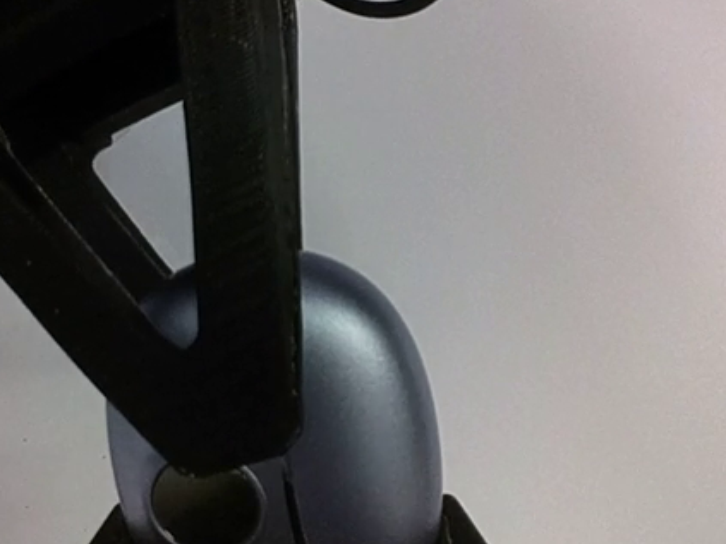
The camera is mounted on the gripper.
Prompt: the surface at (241, 495) further from lens than the surface at (490, 328)
A: Yes B: No
Response: B

Prompt: Compute the depth of the surface at (580, 532) in camera coordinates.
A: 0.288 meters B: 0.810 meters C: 0.483 meters
Response: C

Prompt: What is the distance between the surface at (512, 477) and the surface at (193, 299), measured point to point?
A: 2.255 meters B: 4.766 meters C: 1.067 meters D: 0.505 meters
Response: D

Prompt: i need the depth for the surface at (670, 282)
A: 0.287 meters B: 0.480 meters
Response: B

Prompt: What's the z-distance of the surface at (193, 299) from the camera?
A: 0.015 meters B: 0.147 meters C: 0.032 meters D: 0.069 meters
Response: D

Prompt: From where this photo was taken, how far away is the surface at (512, 477)?
A: 0.511 meters B: 0.909 meters
Response: A

